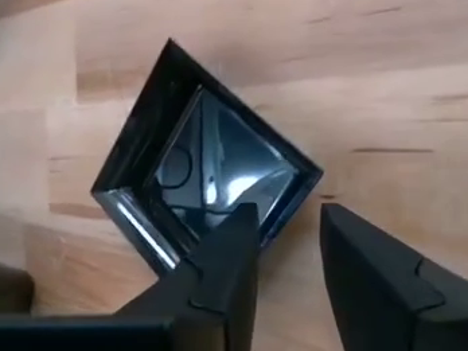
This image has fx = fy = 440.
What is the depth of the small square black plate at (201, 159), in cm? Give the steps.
True size: about 5.3 cm
Edges: (132, 243), (247, 109)
Apparent size = sqrt((247 - 132)^2 + (243 - 109)^2) = 177 px
Distance = focal length * true size / apparent size = 440 * 5.3 / 177 = 13.2 cm
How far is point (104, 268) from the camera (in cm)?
17.3
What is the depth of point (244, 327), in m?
0.077
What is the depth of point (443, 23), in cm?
10.5
